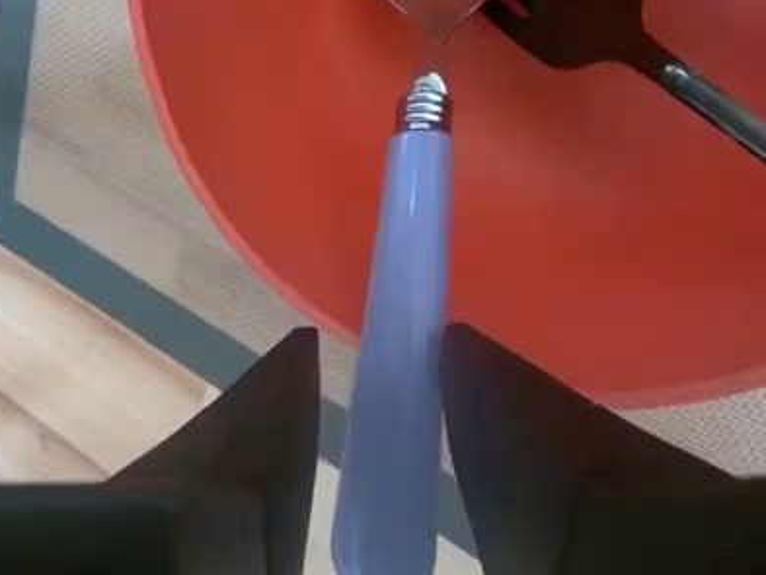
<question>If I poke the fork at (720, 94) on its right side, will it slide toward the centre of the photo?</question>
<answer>Yes</answer>
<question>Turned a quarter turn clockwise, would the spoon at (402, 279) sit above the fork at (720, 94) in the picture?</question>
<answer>Yes</answer>
